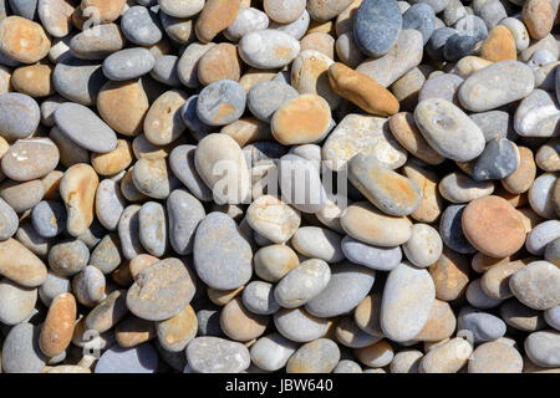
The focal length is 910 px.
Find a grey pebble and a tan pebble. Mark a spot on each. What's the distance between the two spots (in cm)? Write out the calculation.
Grey pebble: pixel (222, 253), depth ≈ 57.0 cm
Tan pebble: pixel (79, 197), depth ≈ 59.6 cm
Difference across the image ≈ 10.2 cm
Depth difference = 59.6 - 57.0 = 2.6 cm
Straight-line distance = √(difference across the image² + depth difference²) = √(10.2² + 2.6²) = 10.5 cm
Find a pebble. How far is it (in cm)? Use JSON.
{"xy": [362, 142], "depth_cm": 58.3}
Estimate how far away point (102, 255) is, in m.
0.604
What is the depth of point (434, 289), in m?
0.575
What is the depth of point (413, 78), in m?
0.611
